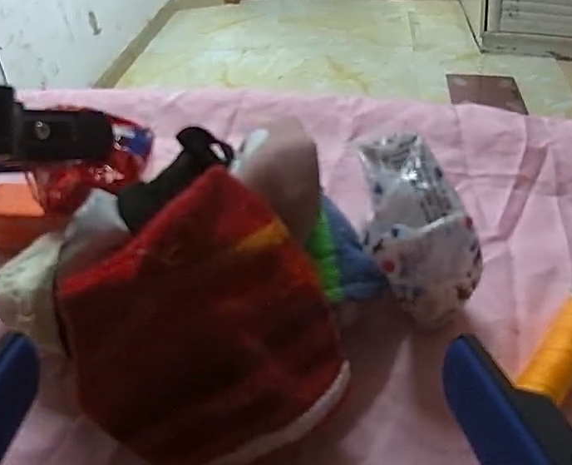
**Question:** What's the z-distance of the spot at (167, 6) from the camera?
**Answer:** 239.7 cm

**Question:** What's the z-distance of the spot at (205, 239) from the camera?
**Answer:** 12.4 cm

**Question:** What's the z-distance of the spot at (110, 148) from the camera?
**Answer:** 18.6 cm

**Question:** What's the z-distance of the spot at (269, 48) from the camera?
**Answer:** 201.1 cm

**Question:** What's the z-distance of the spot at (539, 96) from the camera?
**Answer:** 159.5 cm

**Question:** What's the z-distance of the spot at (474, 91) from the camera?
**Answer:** 164.3 cm

